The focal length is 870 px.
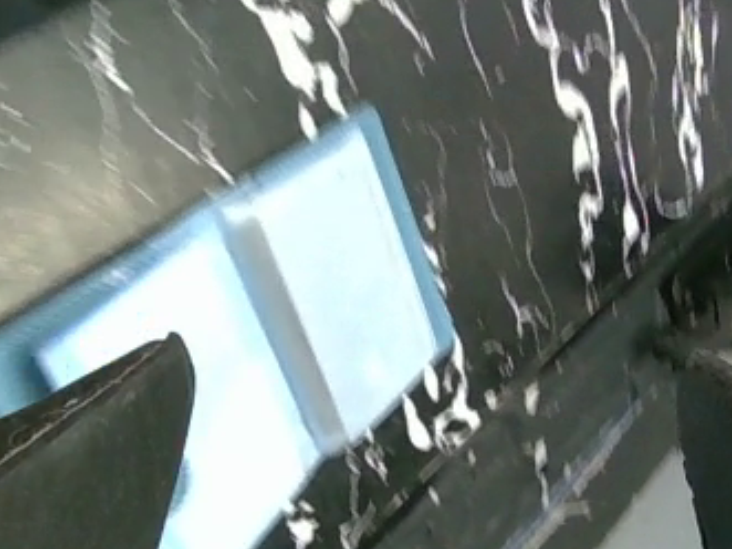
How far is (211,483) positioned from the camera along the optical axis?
264 mm

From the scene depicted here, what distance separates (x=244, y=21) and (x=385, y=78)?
0.064 metres

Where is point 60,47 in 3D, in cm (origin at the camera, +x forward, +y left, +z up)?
(23.7, 8.1, 6.1)

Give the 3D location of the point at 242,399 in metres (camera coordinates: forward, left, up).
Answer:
(0.275, 0.038, -0.039)

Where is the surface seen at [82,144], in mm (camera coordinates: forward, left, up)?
(245, 78, 36)

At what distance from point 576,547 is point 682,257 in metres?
0.174

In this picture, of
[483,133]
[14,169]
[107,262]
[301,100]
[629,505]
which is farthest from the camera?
[629,505]

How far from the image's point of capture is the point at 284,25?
0.285 m

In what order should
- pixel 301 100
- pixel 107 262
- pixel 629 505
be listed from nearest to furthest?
pixel 107 262 < pixel 301 100 < pixel 629 505

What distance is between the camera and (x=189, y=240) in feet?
0.856

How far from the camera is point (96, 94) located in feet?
0.805

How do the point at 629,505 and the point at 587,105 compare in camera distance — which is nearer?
the point at 587,105

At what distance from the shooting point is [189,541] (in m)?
0.258

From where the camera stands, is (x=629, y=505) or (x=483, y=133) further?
(x=629, y=505)

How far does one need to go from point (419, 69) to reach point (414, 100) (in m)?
0.012

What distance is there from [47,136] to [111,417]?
0.143m

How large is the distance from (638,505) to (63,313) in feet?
1.209

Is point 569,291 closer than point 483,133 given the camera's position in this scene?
No

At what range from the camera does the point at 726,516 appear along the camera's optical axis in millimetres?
116

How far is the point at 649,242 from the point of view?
46.6 cm

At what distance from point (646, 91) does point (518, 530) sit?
23.4 centimetres

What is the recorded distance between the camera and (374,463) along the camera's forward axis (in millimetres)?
339

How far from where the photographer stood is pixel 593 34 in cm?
40.6
